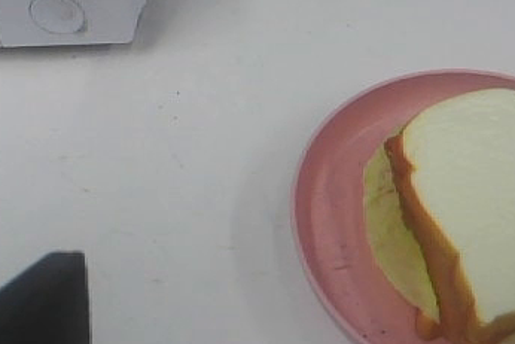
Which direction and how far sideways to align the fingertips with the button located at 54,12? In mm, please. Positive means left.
+165
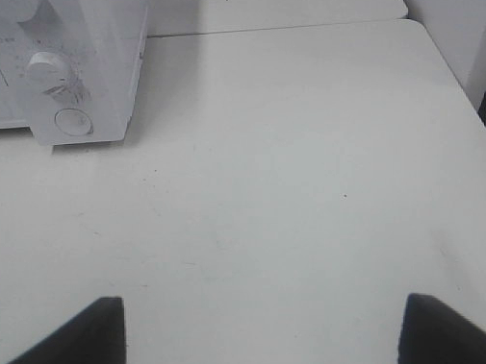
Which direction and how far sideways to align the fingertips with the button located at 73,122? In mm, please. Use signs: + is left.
+187
